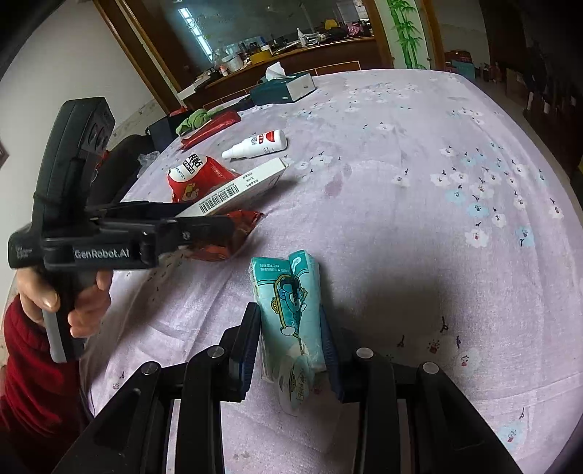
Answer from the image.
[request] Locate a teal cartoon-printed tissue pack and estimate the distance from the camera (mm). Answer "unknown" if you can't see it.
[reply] [290, 303], 118 mm
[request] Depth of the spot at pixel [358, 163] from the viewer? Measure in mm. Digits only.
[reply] 215
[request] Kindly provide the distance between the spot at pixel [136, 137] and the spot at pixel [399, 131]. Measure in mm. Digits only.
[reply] 1571
